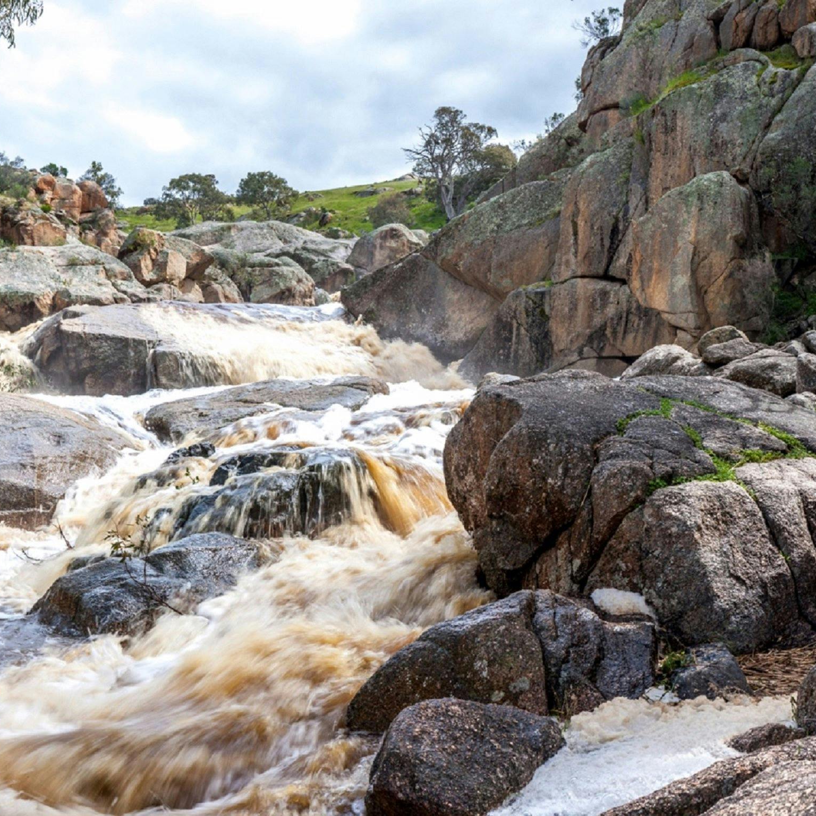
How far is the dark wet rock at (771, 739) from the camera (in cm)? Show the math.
Edge pixels: (730, 747), (798, 728)
Real size ~ 30.3 cm
Size in pixels = sqrt((798 - 730)**2 + (747 - 728)**2) = 71 px
Focal length ~ 800 px
Distance from the camera = focal length * real size / size in pixels = 800 * 30.3 / 71 = 341.4 cm
